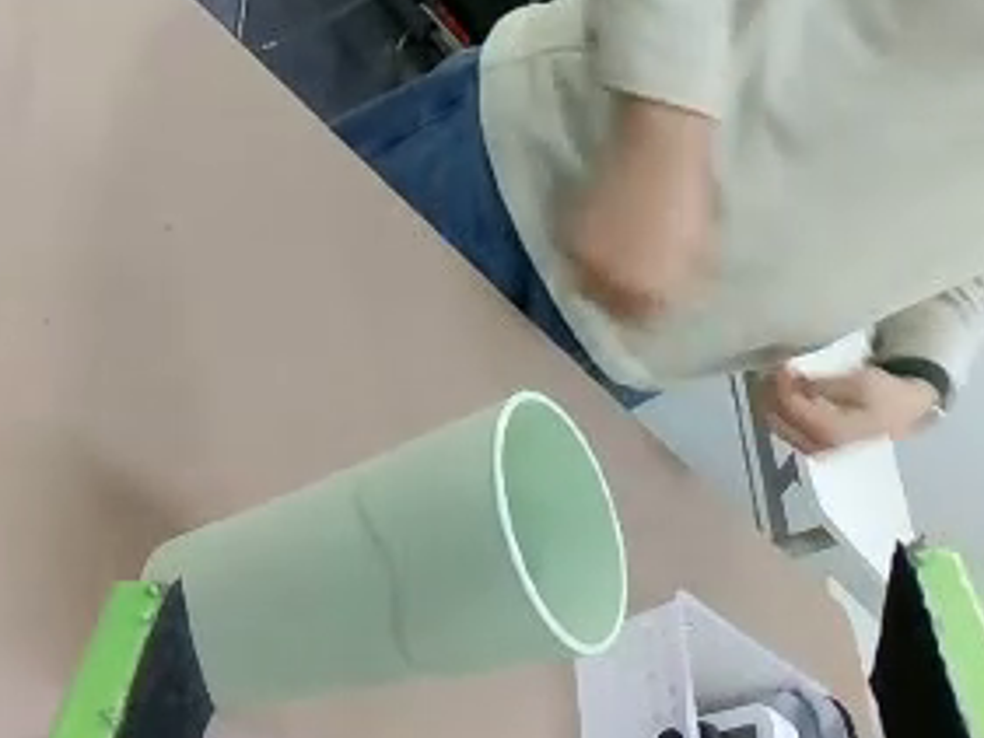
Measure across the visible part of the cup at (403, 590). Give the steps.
Physical size ≈ 7.5 cm
Opposite edges: (350, 466), (440, 675)
Apparent size = √((440 - 350)² + (675 - 466)²) = 228 px
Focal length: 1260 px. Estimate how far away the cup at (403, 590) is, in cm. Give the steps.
Depth = focal length · physical size / apparent size = 1260 · 7.5 / 228 = 41.4 cm
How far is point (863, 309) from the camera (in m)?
0.912
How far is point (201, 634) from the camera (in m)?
0.424
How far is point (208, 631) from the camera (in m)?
0.422
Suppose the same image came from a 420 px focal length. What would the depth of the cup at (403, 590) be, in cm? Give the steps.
Depth = focal length · physical size / apparent size = 420 · 7.5 / 228 = 13.8 cm
